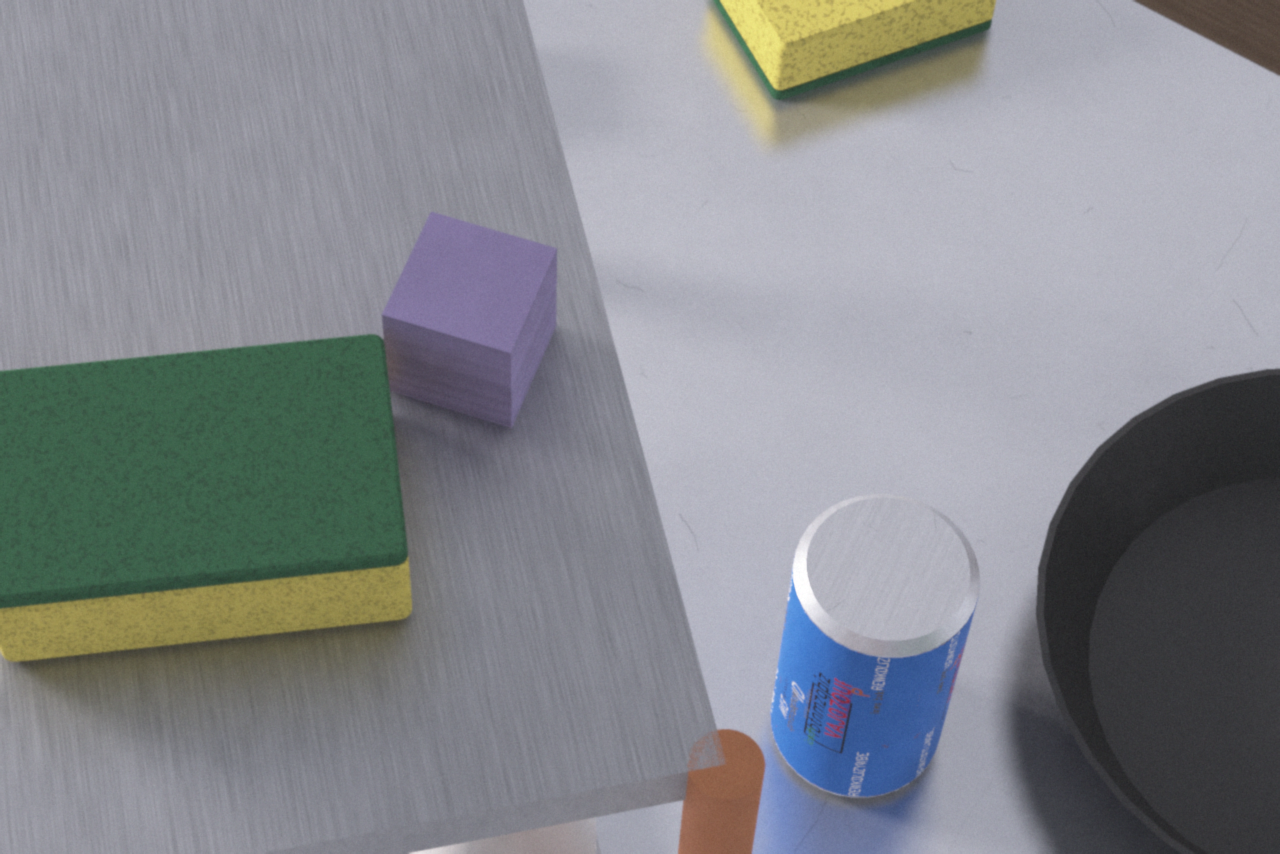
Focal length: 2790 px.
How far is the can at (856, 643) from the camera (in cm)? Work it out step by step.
Real span ≈ 6.4 cm
Edges: (783, 631), (960, 660)
Span in the image = √((960 - 783)² + (660 - 631)²) = 179 px
Depth = focal length · real span / span in the image = 2790 · 6.4 / 179 = 99.8 cm
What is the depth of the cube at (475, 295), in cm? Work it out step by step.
Real span ≈ 5.0 cm
Edges: (442, 406), (495, 231)
Span in the image = √((495 - 442)² + (406 - 231)²) = 183 px
Depth = focal length · real span / span in the image = 2790 · 5.0 / 183 = 76.2 cm
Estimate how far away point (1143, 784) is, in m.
1.069
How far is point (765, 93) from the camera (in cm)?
125.3
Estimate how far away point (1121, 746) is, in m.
1.077
